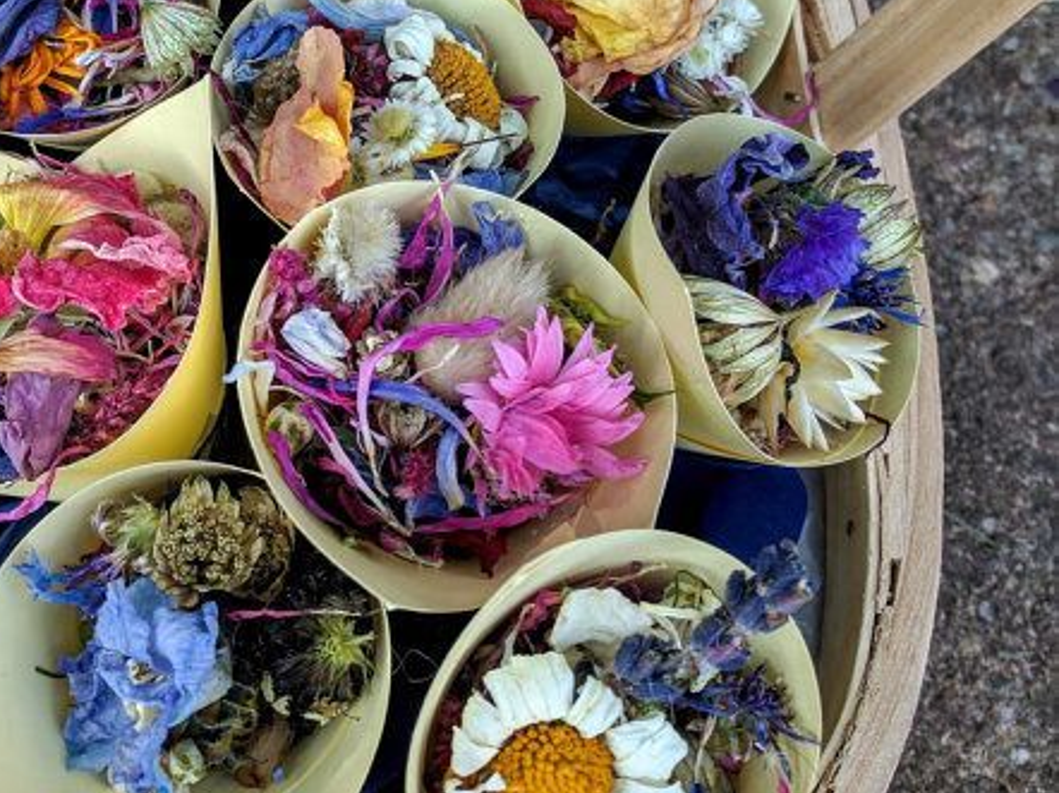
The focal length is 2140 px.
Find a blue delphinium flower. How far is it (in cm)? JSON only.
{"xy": [142, 686], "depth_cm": 45.8}
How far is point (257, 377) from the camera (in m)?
0.479
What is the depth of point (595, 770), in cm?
45.2
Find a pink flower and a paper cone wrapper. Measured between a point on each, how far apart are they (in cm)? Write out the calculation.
Pink flower: pixel (552, 413), depth ≈ 46.8 cm
Paper cone wrapper: pixel (755, 779), depth ≈ 47.4 cm
Offset in the image plane ≈ 9.4 cm
Depth offset = 47.4 - 46.8 = 0.6 cm
Straight-line distance = sqrt(offset in the image plane^2 + depth offset^2) = sqrt(9.4^2 + 0.6^2) = 9.4 cm
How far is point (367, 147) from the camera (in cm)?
50.8
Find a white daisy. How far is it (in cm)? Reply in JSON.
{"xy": [559, 772], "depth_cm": 45.0}
